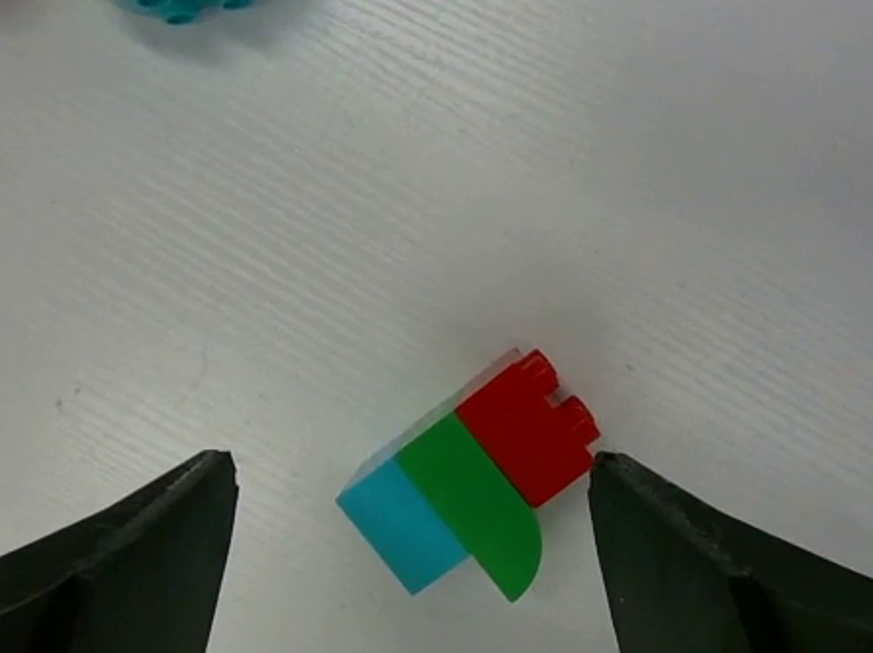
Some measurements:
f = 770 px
If the robot clears objects from left to right in the image, which does it pick first, the red lego seen at (539, 436) or the teal-blue lego seen at (382, 501)?
The teal-blue lego.
Sweeping your eyes right to left across the picture, which one do you see second, the red lego seen at (539, 436) or the teal-blue lego seen at (382, 501)?
The teal-blue lego.
